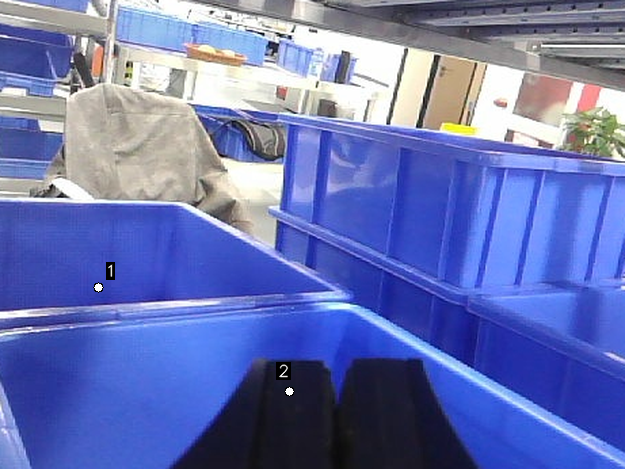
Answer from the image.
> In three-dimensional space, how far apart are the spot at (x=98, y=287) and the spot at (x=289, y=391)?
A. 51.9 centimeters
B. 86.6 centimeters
B
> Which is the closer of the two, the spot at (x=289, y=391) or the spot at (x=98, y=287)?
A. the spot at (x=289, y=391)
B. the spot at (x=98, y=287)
A
